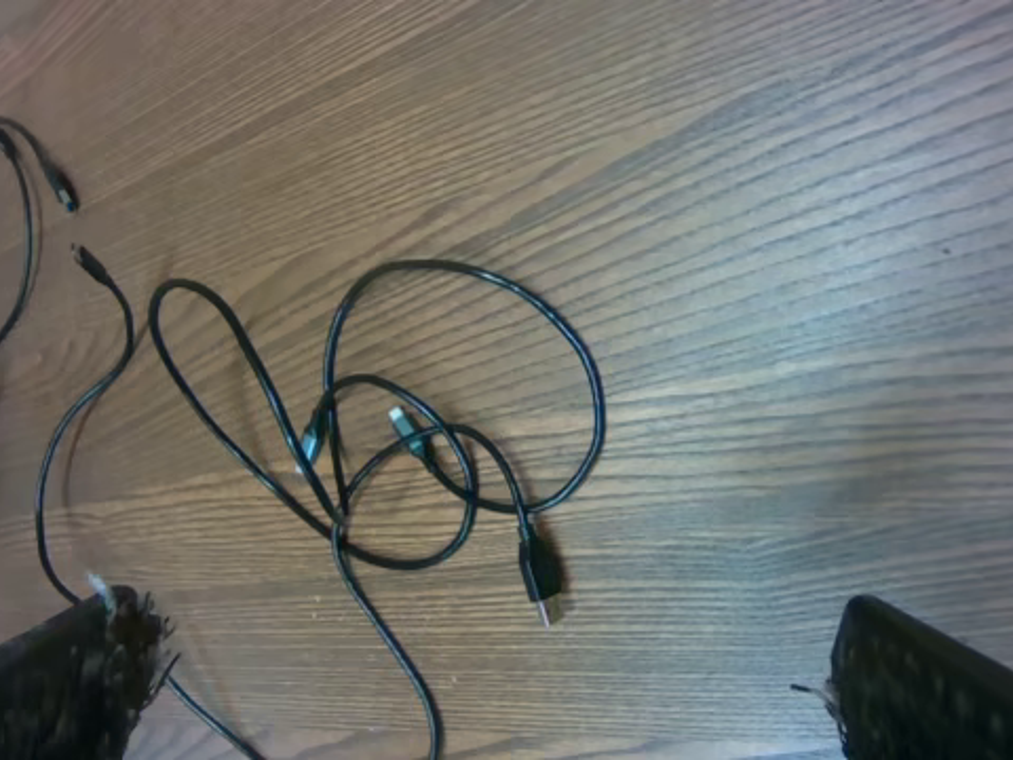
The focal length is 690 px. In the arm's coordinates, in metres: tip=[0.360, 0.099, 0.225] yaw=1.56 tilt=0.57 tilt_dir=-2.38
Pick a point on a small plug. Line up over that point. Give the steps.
Small plug: pixel (541, 568)
Spot straight below the gripper: (722, 442)
Gap right in the picture ≈ -0.085 m
Gap up in the picture ≈ -0.068 m
Picture right, in the arm's axes = (cos(yaw), sin(yaw)) = (cos(1.56), sin(1.56)) = (0.011, 1.000)
Picture up, in the arm's axes = (-sin(yaw), cos(yaw)) = (-1.000, 0.011)
Move = gap right × picture right + gap up × picture up = -0.085 × (0.011, 1.000) + (-0.068) × (-1.000, 0.011) = (0.067, -0.086) m
Target = tip + move = (0.360, 0.099) + (0.067, -0.086) = (0.427, 0.013) m
Distance to move = √(0.067² + (-0.086)²) = 0.109 m
Lined up before moving (within 0.02 m)? 0.109 ≥ 0.02, so no
